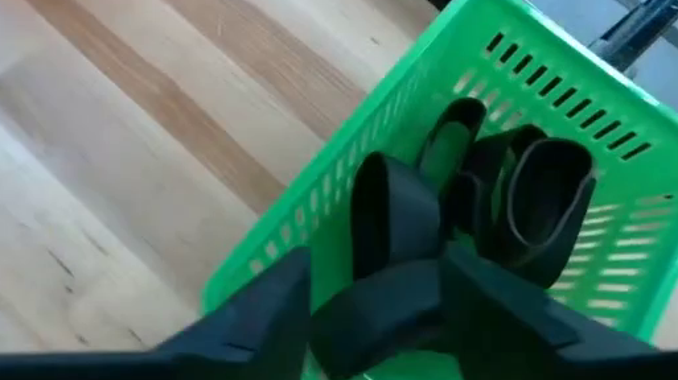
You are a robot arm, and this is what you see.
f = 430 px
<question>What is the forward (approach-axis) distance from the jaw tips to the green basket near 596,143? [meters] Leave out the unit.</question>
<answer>0.075</answer>
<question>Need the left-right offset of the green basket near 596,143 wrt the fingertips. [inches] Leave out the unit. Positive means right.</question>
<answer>3.7</answer>
